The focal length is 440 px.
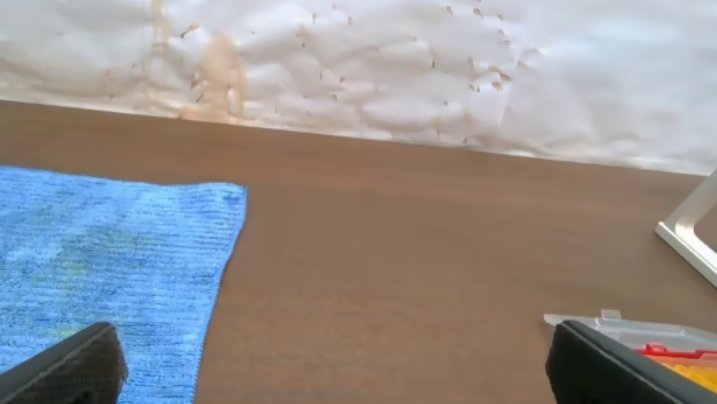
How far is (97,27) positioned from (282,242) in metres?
0.39

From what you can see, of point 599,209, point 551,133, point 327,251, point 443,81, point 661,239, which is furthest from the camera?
point 551,133

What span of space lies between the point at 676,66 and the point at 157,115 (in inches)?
27.96

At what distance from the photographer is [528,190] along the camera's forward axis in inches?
22.35

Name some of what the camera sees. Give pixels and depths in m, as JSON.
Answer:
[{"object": "cloth", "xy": [48, 266], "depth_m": 0.319}, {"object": "white wall", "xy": [348, 34], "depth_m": 0.558}, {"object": "tip box", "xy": [695, 348], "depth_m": 0.369}]

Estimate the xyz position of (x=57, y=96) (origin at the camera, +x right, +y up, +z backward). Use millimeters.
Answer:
(-408, 143, -562)

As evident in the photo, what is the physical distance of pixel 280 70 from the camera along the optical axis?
0.57 metres

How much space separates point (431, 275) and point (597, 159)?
42.5cm

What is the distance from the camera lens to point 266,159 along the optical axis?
52.8 centimetres

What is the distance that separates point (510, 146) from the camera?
25.82 inches

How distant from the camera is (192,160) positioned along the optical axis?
1.636 feet

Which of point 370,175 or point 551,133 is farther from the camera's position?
point 551,133

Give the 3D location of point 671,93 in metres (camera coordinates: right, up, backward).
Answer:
(0.432, 0.151, -0.638)

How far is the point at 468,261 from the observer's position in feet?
1.39

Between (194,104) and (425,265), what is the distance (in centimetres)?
38.7

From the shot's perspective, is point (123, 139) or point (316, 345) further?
point (123, 139)

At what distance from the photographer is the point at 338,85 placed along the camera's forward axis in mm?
590

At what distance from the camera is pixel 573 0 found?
56.5 cm
